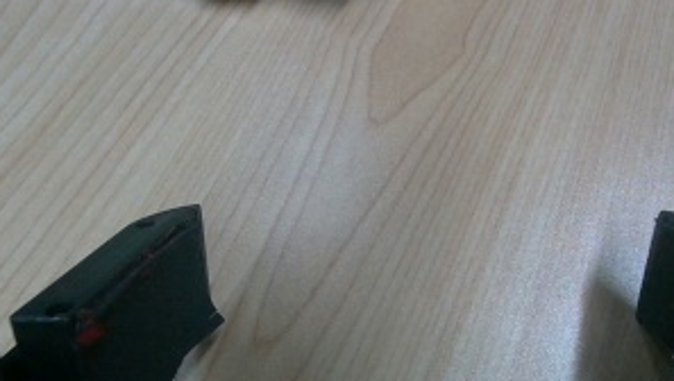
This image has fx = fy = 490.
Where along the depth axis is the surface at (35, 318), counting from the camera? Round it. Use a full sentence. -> The surface at (35, 318) lies at roughly 6 cm from the camera.
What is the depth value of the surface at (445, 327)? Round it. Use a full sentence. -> The distance between the lens and the surface at (445, 327) is 10 cm.
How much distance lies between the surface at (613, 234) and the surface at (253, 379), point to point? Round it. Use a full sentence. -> A straight line from the surface at (613, 234) to the surface at (253, 379) would be 8 cm long.
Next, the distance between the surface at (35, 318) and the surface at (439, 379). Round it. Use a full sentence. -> The estimated distance from the surface at (439, 379) to the surface at (35, 318) is 7 cm.
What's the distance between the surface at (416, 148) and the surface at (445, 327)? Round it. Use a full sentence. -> In the real scene, the surface at (416, 148) and the surface at (445, 327) are separated by 4 cm, point to point.
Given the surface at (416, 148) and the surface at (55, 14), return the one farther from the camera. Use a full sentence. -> Of the two, the surface at (416, 148) and the surface at (55, 14), the farther is the surface at (55, 14).
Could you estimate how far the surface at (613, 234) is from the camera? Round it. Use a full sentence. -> The camera is separated from the surface at (613, 234) by 10 cm.
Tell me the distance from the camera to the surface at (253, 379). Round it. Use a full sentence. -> From the lens, the surface at (253, 379) is about 10 cm away.
